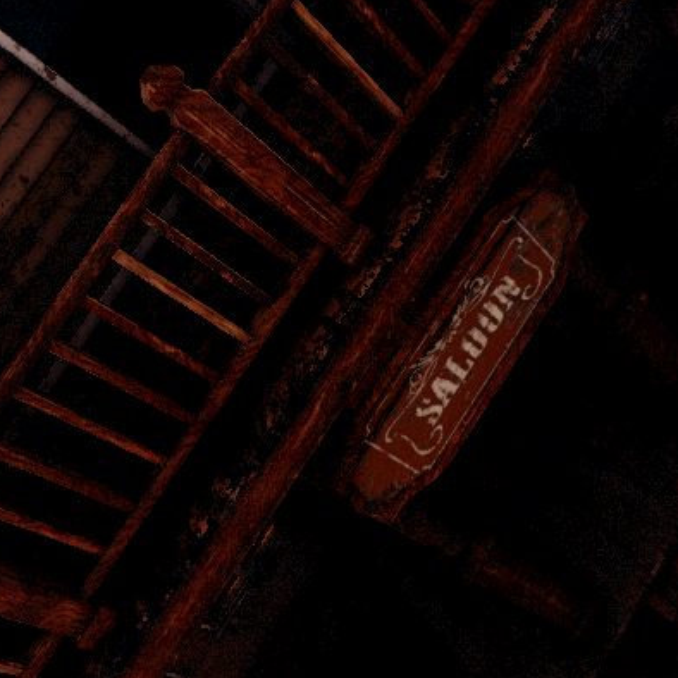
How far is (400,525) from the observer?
3.55 meters

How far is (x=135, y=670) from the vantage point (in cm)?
227

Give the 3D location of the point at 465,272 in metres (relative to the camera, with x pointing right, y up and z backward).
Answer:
(0.57, 0.31, -2.54)

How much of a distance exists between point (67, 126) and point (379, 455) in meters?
3.79

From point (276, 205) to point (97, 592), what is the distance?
178 cm

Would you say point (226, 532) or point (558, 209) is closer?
point (226, 532)

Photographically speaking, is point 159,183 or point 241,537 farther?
point 241,537

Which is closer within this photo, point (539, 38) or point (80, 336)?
point (539, 38)

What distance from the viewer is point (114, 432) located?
2117 millimetres

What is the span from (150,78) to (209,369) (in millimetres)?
1121

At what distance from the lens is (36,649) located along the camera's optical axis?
87.0 inches

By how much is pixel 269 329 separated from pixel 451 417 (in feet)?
3.37

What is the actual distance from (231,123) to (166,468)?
4.57ft

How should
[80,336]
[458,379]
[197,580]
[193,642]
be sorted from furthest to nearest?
[193,642] > [80,336] > [458,379] > [197,580]

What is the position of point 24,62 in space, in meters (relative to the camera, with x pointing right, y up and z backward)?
(-2.46, 2.17, -3.96)

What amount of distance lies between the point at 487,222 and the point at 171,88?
1466mm

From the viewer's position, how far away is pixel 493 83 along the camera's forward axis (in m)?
2.35

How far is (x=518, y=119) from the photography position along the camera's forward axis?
2.44 metres

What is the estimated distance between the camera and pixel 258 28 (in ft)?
6.33

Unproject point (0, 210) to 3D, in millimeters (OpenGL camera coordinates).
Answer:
(-2803, 1068, -4266)

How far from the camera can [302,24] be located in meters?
2.05

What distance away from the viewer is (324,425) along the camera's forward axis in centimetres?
238

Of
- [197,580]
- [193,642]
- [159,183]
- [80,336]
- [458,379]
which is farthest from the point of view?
[193,642]
